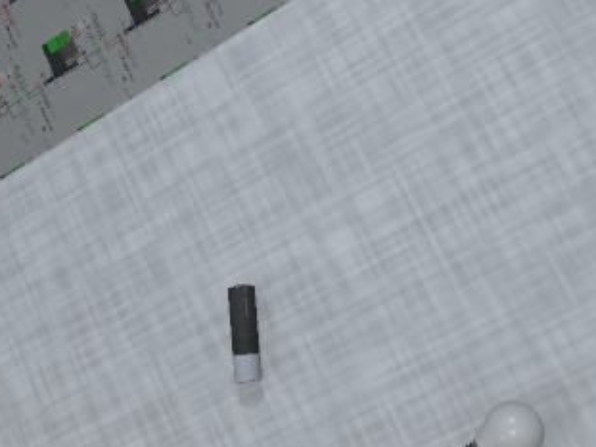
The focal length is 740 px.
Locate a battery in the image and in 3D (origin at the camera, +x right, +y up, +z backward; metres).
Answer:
(244, 332), at (-0.028, -0.057, -0.380)

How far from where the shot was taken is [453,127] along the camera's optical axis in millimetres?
381

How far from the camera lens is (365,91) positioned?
15.65 inches

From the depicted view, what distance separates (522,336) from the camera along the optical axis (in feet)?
1.17

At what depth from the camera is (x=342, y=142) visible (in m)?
0.40

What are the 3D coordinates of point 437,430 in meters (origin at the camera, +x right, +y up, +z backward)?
(0.070, -0.103, -0.359)

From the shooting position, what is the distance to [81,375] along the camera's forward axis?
0.42 meters

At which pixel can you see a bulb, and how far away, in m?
(503, 438), 0.324 m

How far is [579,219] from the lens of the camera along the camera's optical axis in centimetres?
35.7

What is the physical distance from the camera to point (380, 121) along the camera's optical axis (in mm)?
392

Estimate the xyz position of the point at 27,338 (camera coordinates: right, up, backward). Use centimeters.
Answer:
(-15.7, -6.7, -43.1)

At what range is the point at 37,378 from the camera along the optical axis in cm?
42.5
